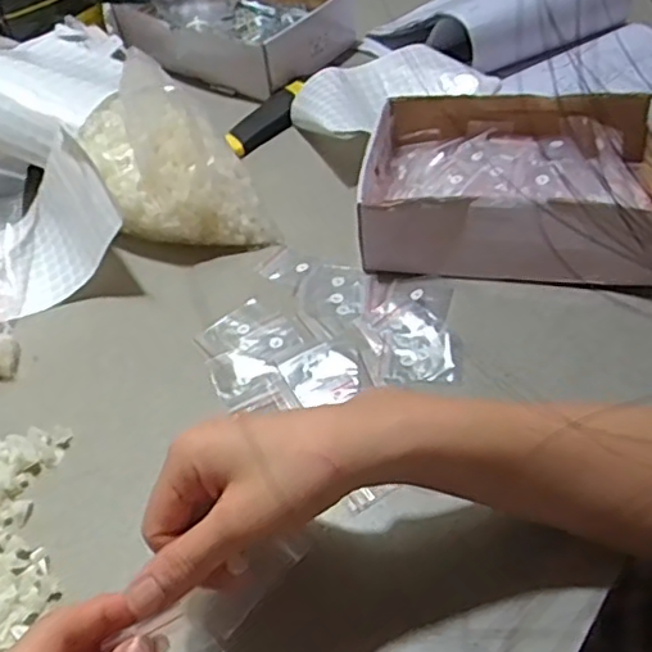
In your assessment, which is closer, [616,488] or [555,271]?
[616,488]

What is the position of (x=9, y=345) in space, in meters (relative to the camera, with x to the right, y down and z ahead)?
(-0.235, 0.015, 0.535)

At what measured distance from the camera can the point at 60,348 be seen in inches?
21.76

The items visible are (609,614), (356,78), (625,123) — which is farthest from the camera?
(356,78)

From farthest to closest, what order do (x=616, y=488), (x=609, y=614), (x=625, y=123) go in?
(x=625, y=123), (x=609, y=614), (x=616, y=488)

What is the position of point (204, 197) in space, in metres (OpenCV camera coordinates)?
(-0.099, -0.106, 0.586)

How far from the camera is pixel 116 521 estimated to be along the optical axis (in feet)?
1.472

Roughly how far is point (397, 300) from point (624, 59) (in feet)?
1.307

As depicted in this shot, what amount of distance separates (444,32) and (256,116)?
211mm

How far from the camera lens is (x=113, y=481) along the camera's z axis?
18.43 inches

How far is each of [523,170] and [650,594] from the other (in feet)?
1.075

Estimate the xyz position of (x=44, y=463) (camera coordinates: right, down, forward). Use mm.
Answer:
(-185, 91, 477)

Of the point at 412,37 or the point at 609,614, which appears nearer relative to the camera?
the point at 609,614

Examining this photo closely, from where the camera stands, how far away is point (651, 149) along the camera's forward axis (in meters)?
0.582

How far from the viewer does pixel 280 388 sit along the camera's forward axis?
49.6 cm

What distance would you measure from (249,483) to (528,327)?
0.876 ft

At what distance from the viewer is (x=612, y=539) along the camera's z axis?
1.250 ft

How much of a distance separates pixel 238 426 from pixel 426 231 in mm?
259

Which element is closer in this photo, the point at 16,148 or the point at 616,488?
the point at 616,488

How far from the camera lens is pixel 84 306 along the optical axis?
58.2 cm

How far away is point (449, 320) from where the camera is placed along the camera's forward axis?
520 mm

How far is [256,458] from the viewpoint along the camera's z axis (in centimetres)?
33.2

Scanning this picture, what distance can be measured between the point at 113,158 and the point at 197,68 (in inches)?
9.79
